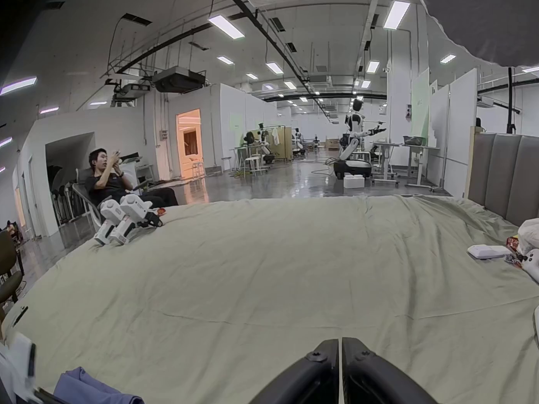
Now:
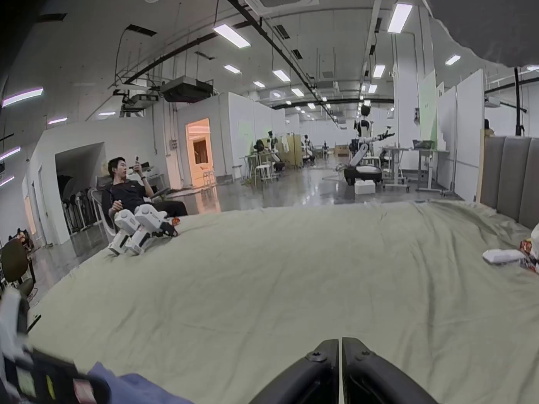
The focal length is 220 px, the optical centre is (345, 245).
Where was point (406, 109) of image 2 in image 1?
[398, 106]
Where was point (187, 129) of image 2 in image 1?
[177, 120]
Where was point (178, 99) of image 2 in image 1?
[170, 90]
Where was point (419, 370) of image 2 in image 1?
[397, 364]
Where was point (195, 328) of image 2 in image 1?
[174, 316]
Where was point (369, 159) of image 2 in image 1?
[360, 154]
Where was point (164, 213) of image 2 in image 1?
[149, 204]
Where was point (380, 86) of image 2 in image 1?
[373, 82]
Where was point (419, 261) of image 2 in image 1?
[402, 254]
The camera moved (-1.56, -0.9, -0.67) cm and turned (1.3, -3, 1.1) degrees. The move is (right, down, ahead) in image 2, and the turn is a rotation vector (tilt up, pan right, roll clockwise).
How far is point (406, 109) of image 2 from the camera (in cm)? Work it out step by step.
In image 1: (398, 106)
Lens distortion: too large to triangulate
Depth by eye ~ 482.7 cm
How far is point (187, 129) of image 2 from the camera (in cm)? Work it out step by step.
In image 1: (177, 120)
Lens distortion: too large to triangulate
Depth by eye ~ 540.1 cm
